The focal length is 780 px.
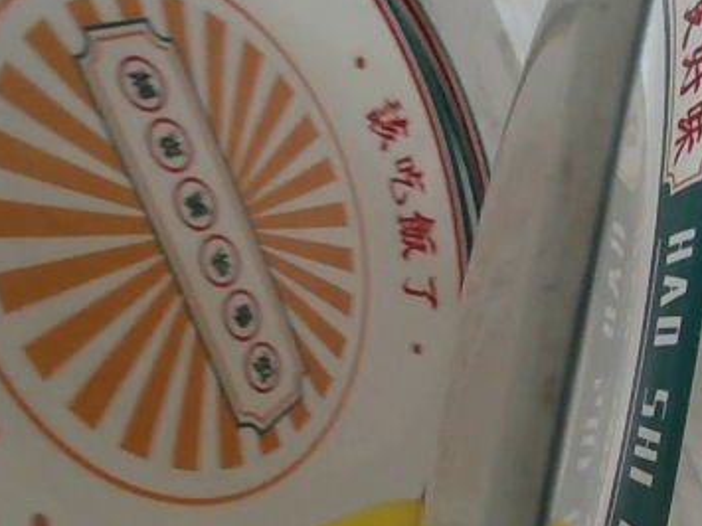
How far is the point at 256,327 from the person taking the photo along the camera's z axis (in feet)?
0.572

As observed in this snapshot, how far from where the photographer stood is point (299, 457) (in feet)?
0.581

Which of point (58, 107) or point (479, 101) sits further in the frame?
point (479, 101)

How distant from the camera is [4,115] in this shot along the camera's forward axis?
5.29 inches

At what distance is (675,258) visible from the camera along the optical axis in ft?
0.549

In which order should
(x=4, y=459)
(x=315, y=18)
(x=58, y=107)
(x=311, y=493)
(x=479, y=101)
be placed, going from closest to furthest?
(x=4, y=459), (x=58, y=107), (x=311, y=493), (x=315, y=18), (x=479, y=101)

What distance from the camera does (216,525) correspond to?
151 millimetres

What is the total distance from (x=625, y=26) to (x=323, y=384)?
0.143 meters

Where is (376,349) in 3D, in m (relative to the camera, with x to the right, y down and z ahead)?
(0.007, 0.023, 0.207)

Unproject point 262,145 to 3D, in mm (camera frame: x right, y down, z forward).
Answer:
(-20, -27, 185)

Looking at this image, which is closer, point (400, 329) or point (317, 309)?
point (317, 309)

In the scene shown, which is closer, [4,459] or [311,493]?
[4,459]

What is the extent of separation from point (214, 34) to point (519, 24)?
22.3 centimetres

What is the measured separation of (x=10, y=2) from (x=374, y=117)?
102mm

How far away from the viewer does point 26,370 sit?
128 millimetres

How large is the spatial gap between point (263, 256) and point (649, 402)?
9.5 cm

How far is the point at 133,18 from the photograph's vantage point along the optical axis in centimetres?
16.0

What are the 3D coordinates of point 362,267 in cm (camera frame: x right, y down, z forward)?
(0.4, 0.2, 20.9)

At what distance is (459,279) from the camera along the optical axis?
23.1 cm

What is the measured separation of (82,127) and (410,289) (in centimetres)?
10.3

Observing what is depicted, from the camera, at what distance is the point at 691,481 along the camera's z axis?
48.2 centimetres

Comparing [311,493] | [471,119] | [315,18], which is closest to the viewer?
[311,493]
